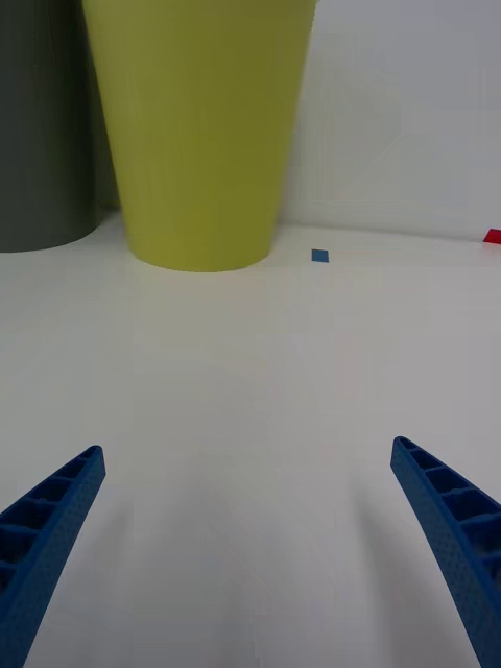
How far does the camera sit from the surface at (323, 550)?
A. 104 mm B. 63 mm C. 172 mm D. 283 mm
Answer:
C
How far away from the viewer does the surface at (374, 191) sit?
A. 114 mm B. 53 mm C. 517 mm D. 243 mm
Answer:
C
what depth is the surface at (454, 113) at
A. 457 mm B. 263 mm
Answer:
A
